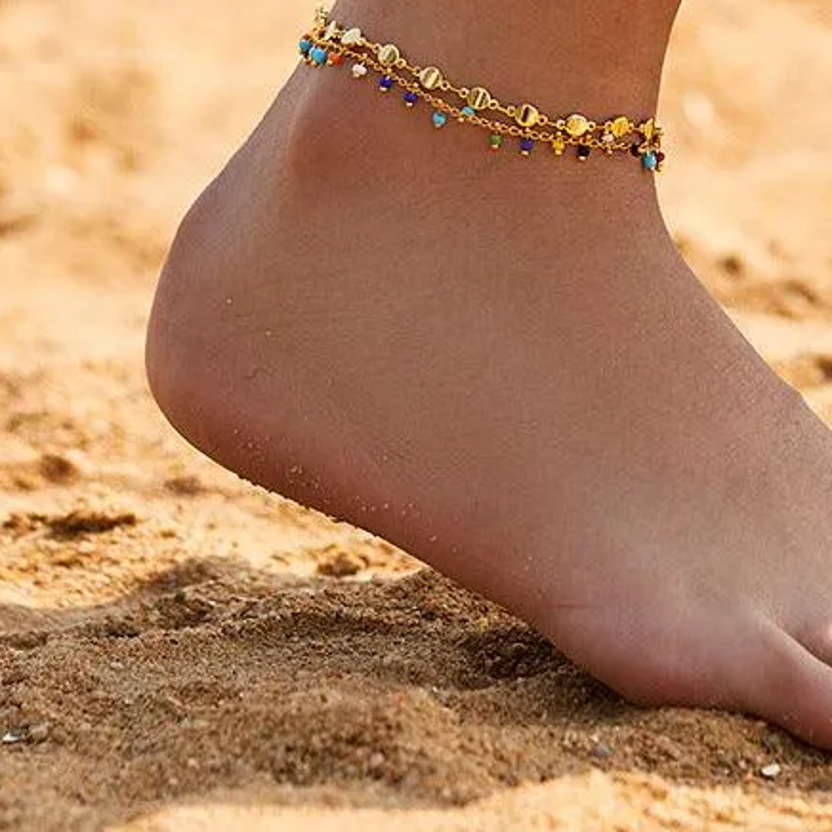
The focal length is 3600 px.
What's the distance from my viewpoint to the gold bead chain located at column 479, row 98?
A) 103.6 inches
B) 68.2 inches
C) 44.8 inches
D) 29.5 inches
D
